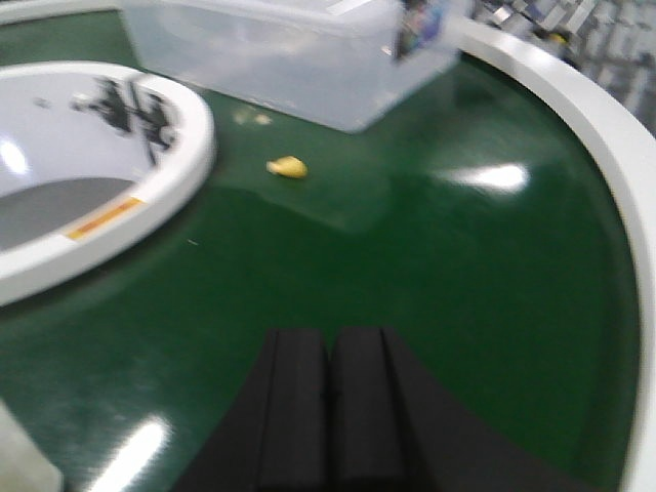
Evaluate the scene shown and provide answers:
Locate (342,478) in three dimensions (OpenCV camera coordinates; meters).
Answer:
(0.002, 0.040, 0.084)

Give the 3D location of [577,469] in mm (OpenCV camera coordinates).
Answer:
(170, 162, 351)

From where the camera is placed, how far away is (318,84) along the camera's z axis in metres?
0.731

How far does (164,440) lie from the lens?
0.388 metres

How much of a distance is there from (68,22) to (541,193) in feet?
4.140

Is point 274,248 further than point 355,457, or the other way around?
point 274,248

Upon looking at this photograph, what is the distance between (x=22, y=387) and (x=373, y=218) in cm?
37.4

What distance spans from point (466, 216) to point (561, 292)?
0.440 feet

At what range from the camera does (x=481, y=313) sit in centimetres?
46.3

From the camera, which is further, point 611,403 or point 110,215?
point 110,215

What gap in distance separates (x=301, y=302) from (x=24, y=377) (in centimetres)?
24.7

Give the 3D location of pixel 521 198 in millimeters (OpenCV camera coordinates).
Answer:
(223, -39, 591)

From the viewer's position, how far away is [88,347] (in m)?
0.465

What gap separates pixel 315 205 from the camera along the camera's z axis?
0.610 metres

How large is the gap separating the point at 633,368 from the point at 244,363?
31.5 cm

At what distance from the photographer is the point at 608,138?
2.071 ft

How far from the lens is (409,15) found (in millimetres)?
716

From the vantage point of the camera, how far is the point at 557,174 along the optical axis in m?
0.624

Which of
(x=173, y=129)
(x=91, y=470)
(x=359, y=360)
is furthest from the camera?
(x=173, y=129)

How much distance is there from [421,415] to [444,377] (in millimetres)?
342

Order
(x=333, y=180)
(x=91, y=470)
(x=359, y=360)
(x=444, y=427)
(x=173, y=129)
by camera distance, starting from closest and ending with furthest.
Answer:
1. (x=444, y=427)
2. (x=359, y=360)
3. (x=91, y=470)
4. (x=333, y=180)
5. (x=173, y=129)

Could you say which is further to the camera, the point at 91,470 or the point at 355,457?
the point at 91,470

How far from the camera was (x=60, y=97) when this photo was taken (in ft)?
3.132
